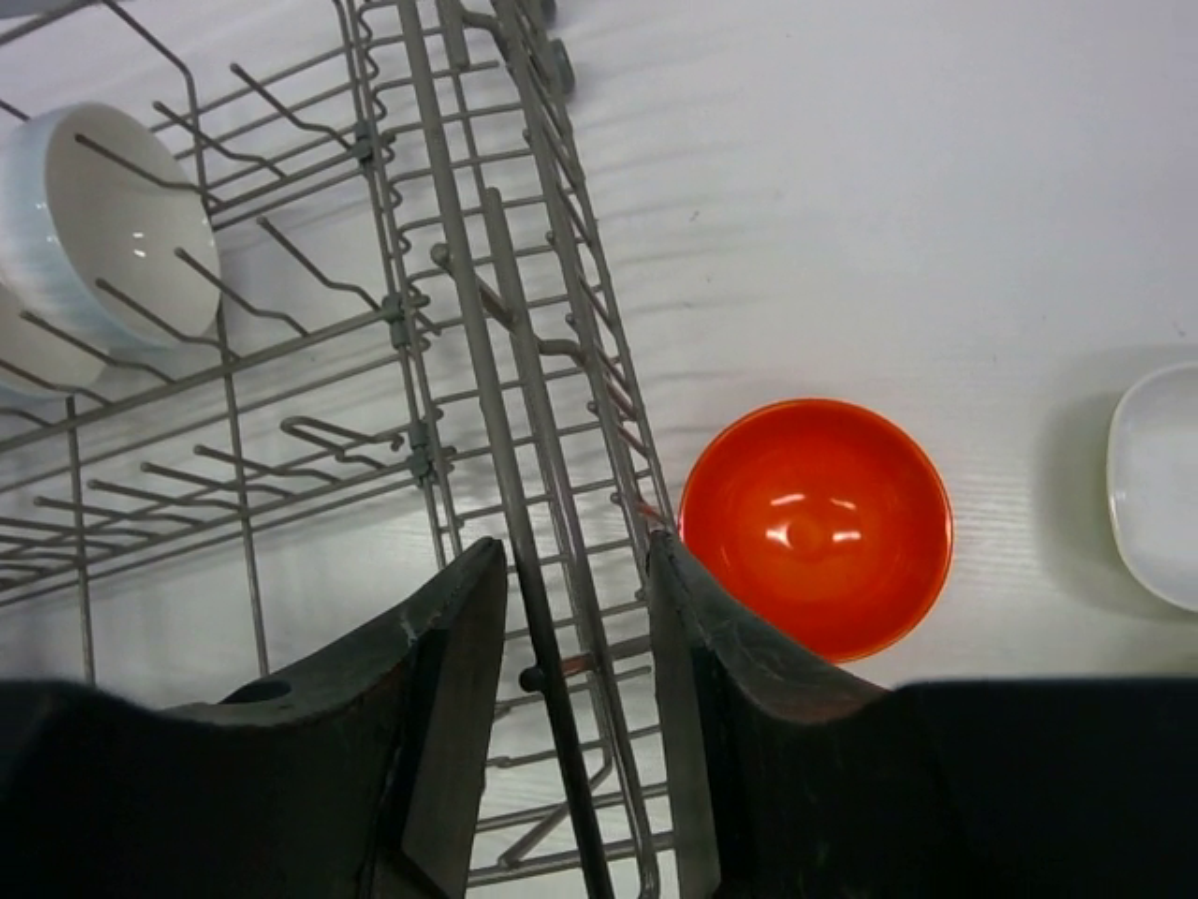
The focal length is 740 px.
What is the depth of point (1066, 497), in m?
0.34
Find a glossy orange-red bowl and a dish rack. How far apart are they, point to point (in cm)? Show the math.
Glossy orange-red bowl: at (817, 514), depth ≈ 34.7 cm
Dish rack: at (442, 397), depth ≈ 40.1 cm
Offset in the image plane ≈ 19.6 cm
Depth offset = 40.1 - 34.7 = 5.4 cm
Straight-line distance = √(offset in the image plane² + depth offset²) = √(19.6² + 5.4²) = 20.3 cm
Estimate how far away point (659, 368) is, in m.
0.39
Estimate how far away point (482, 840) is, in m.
0.36
